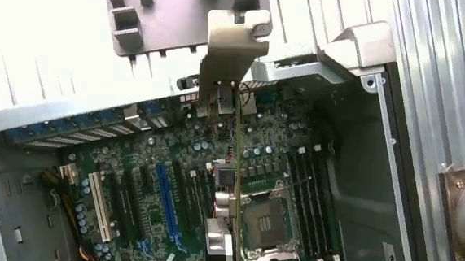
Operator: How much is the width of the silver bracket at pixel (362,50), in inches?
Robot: 1.6in
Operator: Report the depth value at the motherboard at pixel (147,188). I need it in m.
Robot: 0.400m
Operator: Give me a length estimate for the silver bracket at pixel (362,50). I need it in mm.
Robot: 58mm
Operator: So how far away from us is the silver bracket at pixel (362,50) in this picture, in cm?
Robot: 25.5cm
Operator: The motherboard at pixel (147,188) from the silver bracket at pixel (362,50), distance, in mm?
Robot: 271mm
